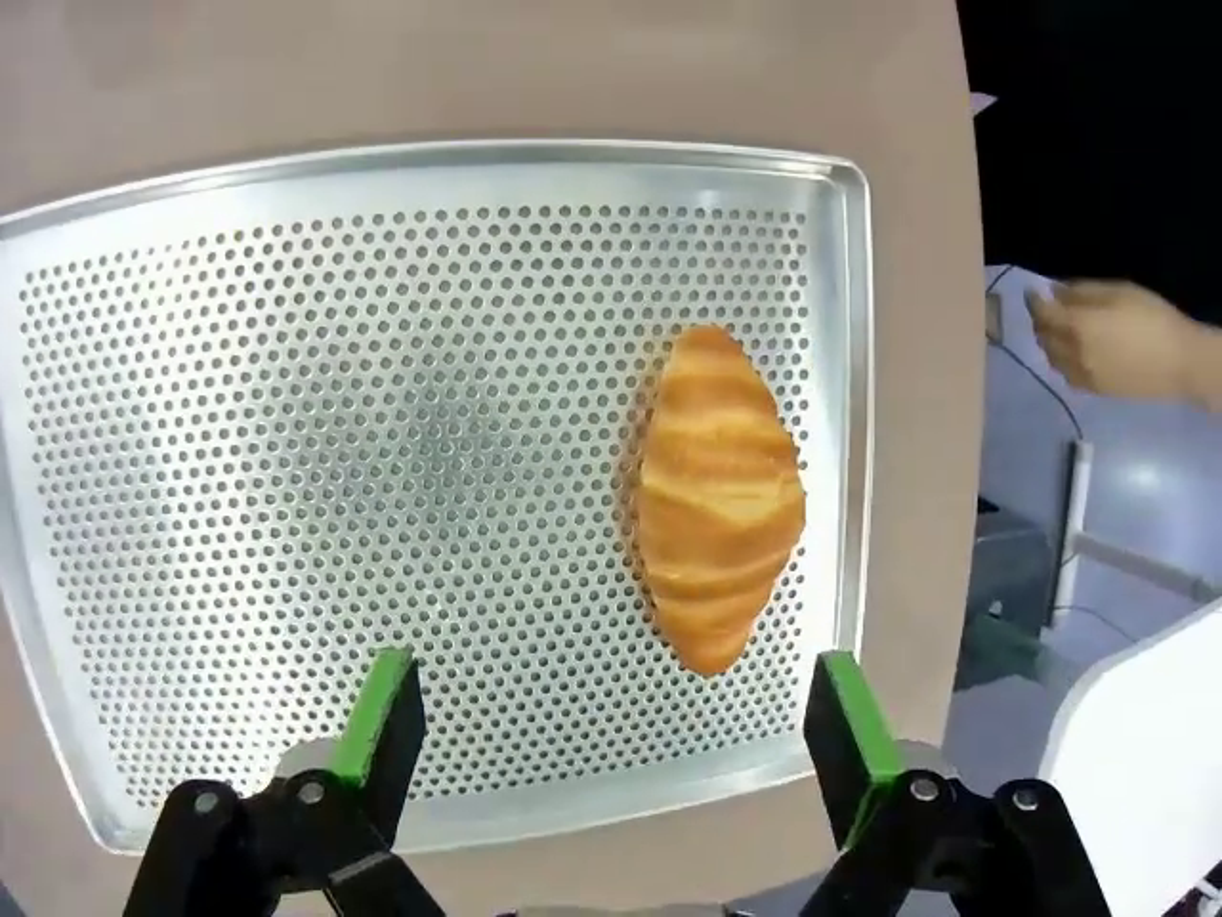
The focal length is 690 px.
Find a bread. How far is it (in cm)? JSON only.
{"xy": [718, 495], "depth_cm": 25.0}
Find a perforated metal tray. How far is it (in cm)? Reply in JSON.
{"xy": [289, 476], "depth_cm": 25.4}
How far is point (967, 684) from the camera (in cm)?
98.9
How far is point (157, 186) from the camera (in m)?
0.212
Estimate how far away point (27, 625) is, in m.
0.229
